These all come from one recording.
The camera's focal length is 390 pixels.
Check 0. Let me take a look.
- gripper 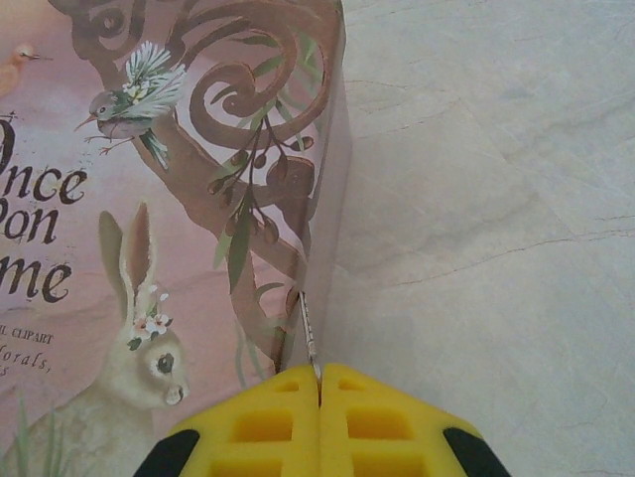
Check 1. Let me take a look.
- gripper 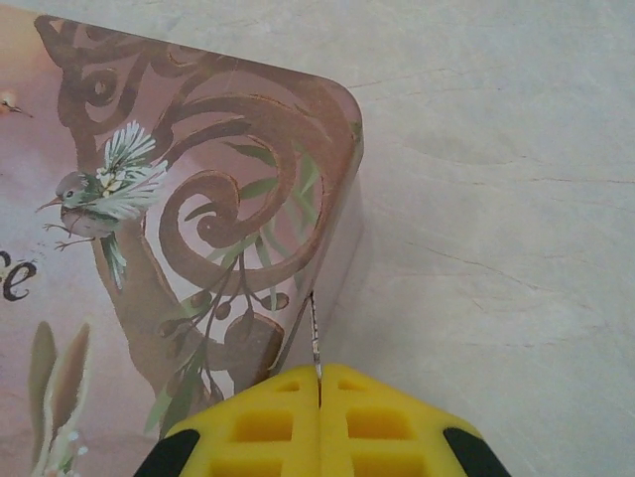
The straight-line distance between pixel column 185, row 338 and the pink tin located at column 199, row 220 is 2.9 cm.
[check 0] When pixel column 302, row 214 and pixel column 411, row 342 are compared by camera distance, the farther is pixel column 411, row 342.
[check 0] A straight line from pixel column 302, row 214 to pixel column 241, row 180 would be 1.8 cm long.
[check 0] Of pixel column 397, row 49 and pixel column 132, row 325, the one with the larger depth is pixel column 397, row 49.
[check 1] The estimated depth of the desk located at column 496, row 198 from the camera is 17.2 cm.
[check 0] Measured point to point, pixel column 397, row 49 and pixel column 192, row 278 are 17.4 cm apart.
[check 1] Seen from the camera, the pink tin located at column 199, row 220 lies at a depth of 10.0 cm.
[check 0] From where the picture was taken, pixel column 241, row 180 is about 10.0 cm away.
